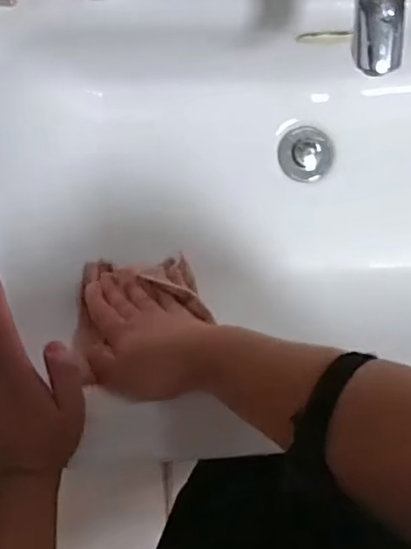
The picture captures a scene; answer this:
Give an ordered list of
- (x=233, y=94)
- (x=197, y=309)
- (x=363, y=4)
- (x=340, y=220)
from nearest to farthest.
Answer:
1. (x=363, y=4)
2. (x=197, y=309)
3. (x=233, y=94)
4. (x=340, y=220)

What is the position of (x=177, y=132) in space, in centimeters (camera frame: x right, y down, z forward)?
(-3.2, -16.4, 65.8)

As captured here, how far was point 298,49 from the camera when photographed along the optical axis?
2.063 ft

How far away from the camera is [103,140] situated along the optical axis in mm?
612

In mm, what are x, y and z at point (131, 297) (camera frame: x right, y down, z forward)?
(-75, 22, 603)

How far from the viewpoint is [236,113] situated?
67.1 centimetres

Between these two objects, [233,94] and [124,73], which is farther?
[233,94]

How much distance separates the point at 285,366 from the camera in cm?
42.6

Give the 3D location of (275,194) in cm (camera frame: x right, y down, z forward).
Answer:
(8.7, -10.0, 71.7)

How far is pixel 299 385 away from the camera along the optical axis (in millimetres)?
419

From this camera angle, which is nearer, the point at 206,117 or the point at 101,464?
the point at 206,117

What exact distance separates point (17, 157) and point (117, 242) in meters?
0.152

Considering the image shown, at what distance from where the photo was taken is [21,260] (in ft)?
1.896

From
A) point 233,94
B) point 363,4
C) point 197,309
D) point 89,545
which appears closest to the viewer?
point 363,4

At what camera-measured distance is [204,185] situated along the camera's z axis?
69.7 cm

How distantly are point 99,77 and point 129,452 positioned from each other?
3.097ft

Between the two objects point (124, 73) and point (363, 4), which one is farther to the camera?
point (124, 73)

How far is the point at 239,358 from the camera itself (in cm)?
43.7

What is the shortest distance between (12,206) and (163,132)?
0.619 feet

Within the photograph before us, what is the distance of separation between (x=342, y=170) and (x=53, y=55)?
1.202 feet

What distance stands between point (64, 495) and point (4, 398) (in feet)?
2.837

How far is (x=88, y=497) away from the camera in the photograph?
4.175ft

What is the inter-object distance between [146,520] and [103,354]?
2.981 ft
